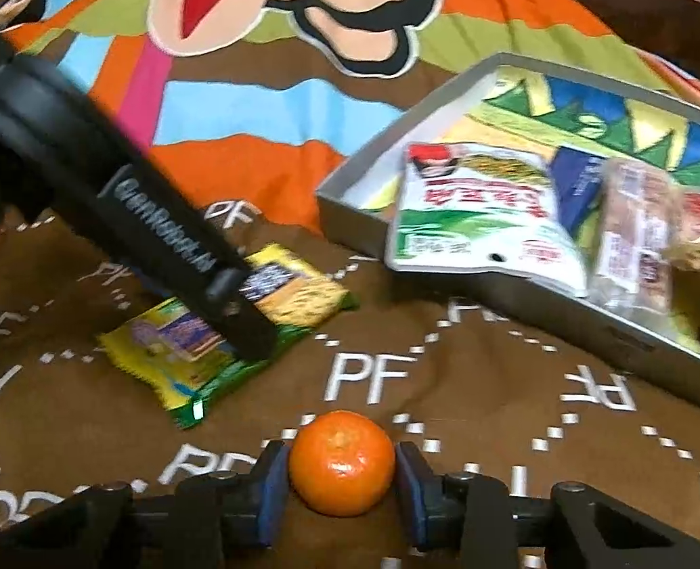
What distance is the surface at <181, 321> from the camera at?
20.2 centimetres
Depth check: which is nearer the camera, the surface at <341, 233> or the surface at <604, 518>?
the surface at <604, 518>
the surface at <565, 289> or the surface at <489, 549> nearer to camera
the surface at <489, 549>
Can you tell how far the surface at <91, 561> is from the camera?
5.7 centimetres
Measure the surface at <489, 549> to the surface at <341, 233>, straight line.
23.4 centimetres
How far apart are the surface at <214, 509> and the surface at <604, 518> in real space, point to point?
6.9 centimetres
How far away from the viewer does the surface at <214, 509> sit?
7.8 centimetres
